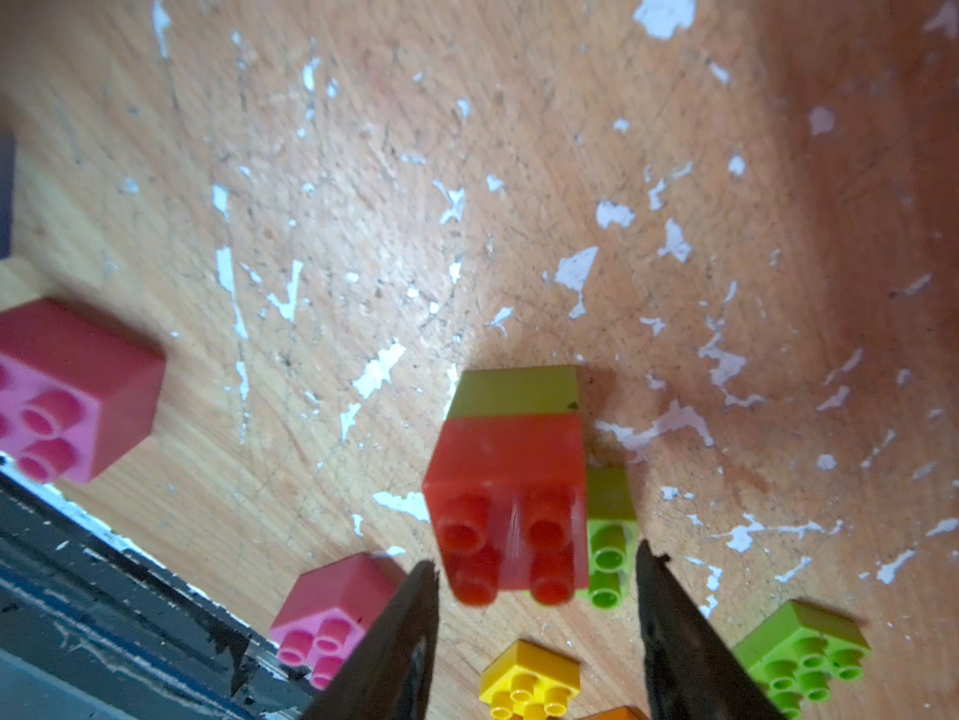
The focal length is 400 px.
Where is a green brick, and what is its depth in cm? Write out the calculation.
Position in the image: (517, 390)
Edge pixels: (454, 395), (577, 388)
Apparent span = √((577 - 454)² + (395 - 388)²) = 123 px
Real span ≈ 3.1 cm
Depth = focal length · real span / apparent span = 400 · 3.1 / 123 = 10.1 cm
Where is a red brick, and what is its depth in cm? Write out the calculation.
Position in the image: (511, 499)
Edge pixels: (430, 514), (585, 507)
Apparent span = √((585 - 430)² + (514 - 507)²) = 155 px
Real span ≈ 3.0 cm
Depth = focal length · real span / apparent span = 400 · 3.0 / 155 = 7.7 cm
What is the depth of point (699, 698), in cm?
6.4
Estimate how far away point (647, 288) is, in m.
0.097
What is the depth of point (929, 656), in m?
0.160
